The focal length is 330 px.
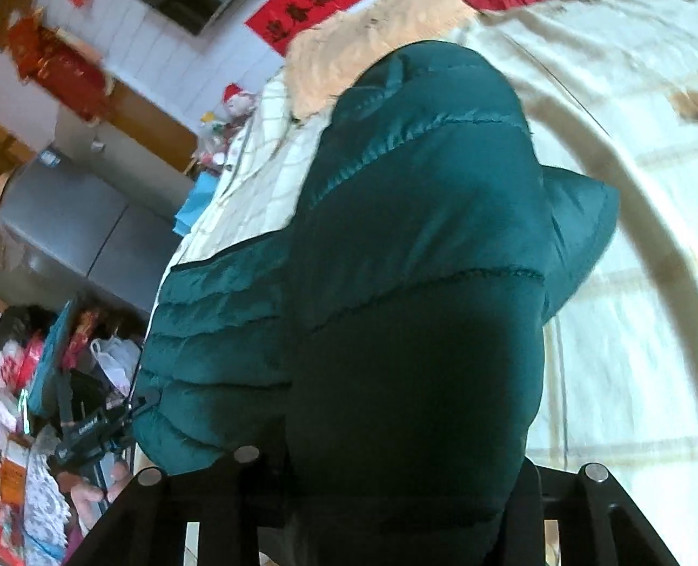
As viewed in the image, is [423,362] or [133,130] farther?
[133,130]

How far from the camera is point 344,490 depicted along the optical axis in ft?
0.226

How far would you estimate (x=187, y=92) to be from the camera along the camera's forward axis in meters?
1.274

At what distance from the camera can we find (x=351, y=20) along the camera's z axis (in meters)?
0.836

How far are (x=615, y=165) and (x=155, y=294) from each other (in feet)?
6.296

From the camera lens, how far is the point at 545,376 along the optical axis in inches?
6.04

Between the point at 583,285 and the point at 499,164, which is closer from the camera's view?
the point at 499,164

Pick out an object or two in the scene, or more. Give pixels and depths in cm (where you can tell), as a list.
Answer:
- dark green quilted jacket (416,257): 9.1 cm
- cream floral bedsheet (658,300)

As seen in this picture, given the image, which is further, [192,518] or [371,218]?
[371,218]

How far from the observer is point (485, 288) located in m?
0.079

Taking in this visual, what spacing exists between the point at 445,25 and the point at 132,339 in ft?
6.288

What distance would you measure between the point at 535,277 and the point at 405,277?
3.7 centimetres

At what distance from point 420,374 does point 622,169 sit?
21.1 centimetres

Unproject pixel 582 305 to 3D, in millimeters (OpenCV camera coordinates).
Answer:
(132, 10, 156)

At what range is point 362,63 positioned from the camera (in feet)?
2.670

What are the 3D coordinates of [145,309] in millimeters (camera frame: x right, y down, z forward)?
(-1091, 123, 1540)

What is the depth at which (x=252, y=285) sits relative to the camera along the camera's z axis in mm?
259

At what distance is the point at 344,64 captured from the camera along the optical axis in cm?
84.1
